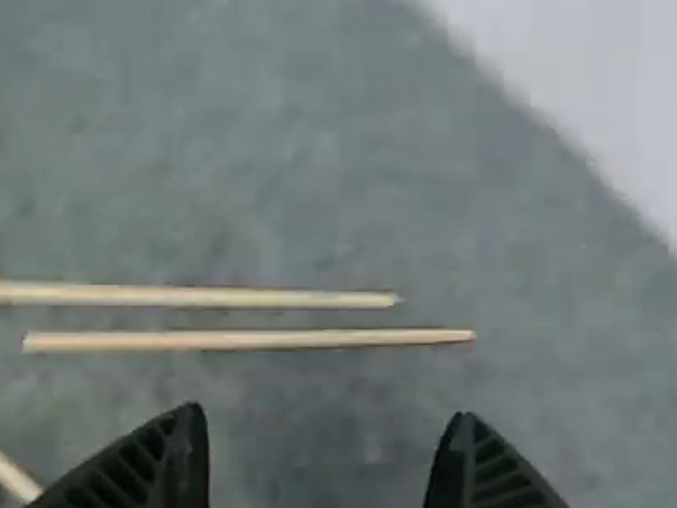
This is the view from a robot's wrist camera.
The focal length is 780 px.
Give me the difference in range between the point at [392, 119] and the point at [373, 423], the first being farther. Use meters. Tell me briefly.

Close to 0.058 m.

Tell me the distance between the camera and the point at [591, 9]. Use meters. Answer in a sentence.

The point at [591, 9] sits about 0.403 m away.

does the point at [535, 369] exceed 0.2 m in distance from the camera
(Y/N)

Y.

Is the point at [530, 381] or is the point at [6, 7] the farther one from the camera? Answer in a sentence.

I think the point at [530, 381].

